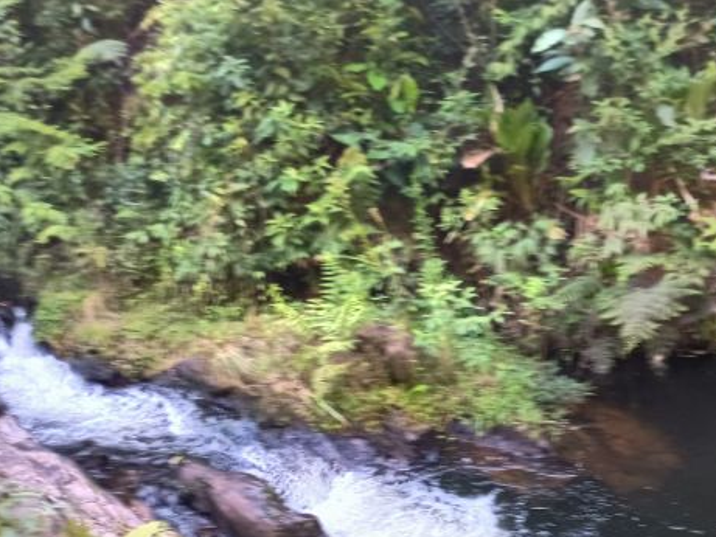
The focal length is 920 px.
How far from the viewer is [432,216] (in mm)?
9547

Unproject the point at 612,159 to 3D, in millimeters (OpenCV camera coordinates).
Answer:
(2368, -1018, 8453)

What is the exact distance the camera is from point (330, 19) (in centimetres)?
920

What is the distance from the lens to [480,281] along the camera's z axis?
8.97m

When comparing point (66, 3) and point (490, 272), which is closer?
point (490, 272)

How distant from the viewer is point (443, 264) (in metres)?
9.01

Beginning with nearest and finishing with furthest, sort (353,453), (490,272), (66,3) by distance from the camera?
(353,453) → (490,272) → (66,3)

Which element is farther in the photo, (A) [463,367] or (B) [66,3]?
(B) [66,3]

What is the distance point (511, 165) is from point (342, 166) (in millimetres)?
1669

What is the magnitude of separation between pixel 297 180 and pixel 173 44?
1962 mm

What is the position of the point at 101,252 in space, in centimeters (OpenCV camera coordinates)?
(-258, -16, 964)

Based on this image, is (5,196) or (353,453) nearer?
(353,453)

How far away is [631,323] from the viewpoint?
7613 mm

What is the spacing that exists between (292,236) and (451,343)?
1.92 meters

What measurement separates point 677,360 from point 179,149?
5.26m

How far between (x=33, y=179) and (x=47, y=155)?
1.23 feet

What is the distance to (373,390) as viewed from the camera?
7985 mm

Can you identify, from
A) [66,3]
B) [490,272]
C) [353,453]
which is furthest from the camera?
[66,3]

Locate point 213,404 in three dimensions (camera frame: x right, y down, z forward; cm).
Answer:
(-126, 120, 821)

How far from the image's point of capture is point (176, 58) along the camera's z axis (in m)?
9.37

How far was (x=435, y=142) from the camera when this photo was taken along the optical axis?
30.1ft

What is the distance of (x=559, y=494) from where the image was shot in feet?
22.4

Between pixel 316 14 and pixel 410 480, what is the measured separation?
4646mm
